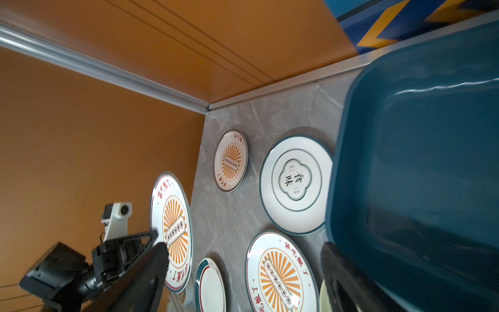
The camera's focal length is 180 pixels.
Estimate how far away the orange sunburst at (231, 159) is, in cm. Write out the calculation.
Real size ≈ 10.9 cm
Endpoints: (229, 180), (233, 143)
Apparent size = √((233 - 229)² + (180 - 143)²) = 37 px
Distance = focal length · real size / apparent size = 180 · 10.9 / 37 = 53.0 cm
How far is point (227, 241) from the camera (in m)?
0.504
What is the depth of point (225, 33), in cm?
33.9
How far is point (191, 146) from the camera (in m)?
0.756
